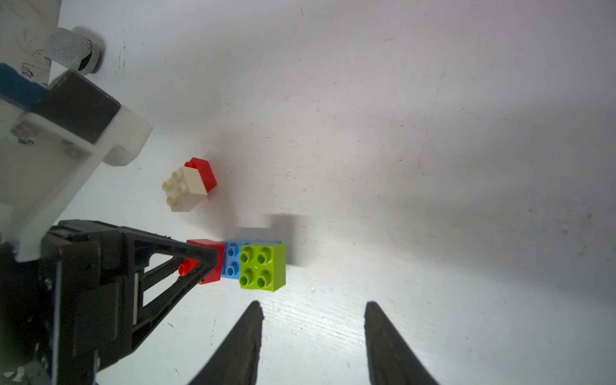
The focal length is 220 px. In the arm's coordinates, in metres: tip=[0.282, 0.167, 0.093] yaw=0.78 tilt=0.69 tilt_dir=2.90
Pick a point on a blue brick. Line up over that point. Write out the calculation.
Blue brick: pixel (234, 245)
Spot straight below the gripper: (352, 270)
Error right in the image ≈ -0.105 m
Error up in the image ≈ 0.015 m
Image right, in the arm's axes = (cos(yaw), sin(yaw)) = (cos(0.78), sin(0.78)) = (0.711, 0.703)
Image up, in the arm's axes = (-sin(yaw), cos(yaw)) = (-0.703, 0.711)
Move = error right × image right + error up × image up = -0.105 × (0.711, 0.703) + 0.015 × (-0.703, 0.711) = (-0.085, -0.063) m
New position = tip + move = (0.282, 0.167) + (-0.085, -0.063) = (0.197, 0.104) m
Distance to move = √((-0.085)² + (-0.063)²) = 0.106 m
Lined up before moving (within 0.02 m)? 0.106 ≥ 0.02, so no
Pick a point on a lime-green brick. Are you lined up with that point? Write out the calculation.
Lime-green brick: pixel (261, 257)
Spot straight below the gripper: (352, 270)
Error right in the image ≈ -0.065 m
Error up in the image ≈ 0.010 m
Image right, in the arm's axes = (cos(yaw), sin(yaw)) = (cos(0.78), sin(0.78)) = (0.711, 0.703)
Image up, in the arm's axes = (-sin(yaw), cos(yaw)) = (-0.703, 0.711)
Move = error right × image right + error up × image up = -0.065 × (0.711, 0.703) + 0.010 × (-0.703, 0.711) = (-0.053, -0.039) m
New position = tip + move = (0.282, 0.167) + (-0.053, -0.039) = (0.229, 0.128) m
Distance to move = √((-0.053)² + (-0.039)²) = 0.066 m
Lined up (within 0.02 m)? 0.066 ≥ 0.02, so no
